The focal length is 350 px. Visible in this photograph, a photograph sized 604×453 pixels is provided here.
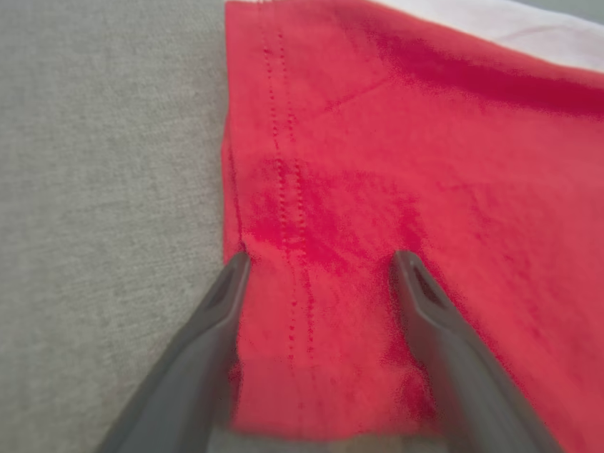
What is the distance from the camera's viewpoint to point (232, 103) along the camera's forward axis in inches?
4.66

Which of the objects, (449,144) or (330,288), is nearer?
(330,288)

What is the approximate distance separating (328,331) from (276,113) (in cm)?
7.2

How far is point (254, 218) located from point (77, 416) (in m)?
0.062

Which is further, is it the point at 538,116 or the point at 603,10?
the point at 603,10

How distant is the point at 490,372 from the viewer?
6.3 cm

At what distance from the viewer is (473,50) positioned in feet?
0.427

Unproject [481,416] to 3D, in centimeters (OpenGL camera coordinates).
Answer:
(3.1, -3.3, -5.7)

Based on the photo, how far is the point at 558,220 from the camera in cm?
11.0

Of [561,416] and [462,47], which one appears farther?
[462,47]

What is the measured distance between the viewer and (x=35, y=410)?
0.076 meters

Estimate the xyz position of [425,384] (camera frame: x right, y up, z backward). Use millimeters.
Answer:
(31, -39, -83)

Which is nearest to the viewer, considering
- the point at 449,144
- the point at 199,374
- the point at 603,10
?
the point at 199,374

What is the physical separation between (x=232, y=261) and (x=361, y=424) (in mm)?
52

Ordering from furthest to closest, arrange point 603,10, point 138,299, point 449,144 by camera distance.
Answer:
point 603,10 → point 449,144 → point 138,299

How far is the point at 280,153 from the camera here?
112mm

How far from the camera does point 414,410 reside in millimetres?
80

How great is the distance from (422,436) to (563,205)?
3.63 inches

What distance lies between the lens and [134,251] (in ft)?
0.317

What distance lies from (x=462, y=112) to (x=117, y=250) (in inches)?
4.99

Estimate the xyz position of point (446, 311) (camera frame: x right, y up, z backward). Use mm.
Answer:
(34, -20, -78)

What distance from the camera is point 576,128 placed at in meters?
0.135
